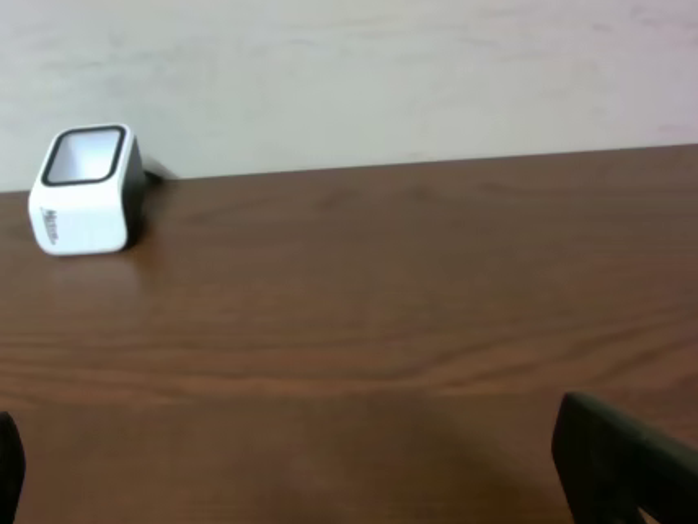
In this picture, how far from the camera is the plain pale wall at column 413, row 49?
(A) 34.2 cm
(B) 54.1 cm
(B)
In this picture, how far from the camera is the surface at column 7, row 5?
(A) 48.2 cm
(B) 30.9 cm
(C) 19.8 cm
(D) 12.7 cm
(A)
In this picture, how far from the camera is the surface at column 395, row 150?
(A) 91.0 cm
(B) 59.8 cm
(B)
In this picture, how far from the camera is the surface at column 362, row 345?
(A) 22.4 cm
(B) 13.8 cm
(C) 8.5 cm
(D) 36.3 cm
(D)
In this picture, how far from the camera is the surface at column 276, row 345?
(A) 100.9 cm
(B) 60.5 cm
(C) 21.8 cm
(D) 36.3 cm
(D)
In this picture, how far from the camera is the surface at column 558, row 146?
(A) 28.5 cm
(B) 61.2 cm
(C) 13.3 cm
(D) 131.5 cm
(B)
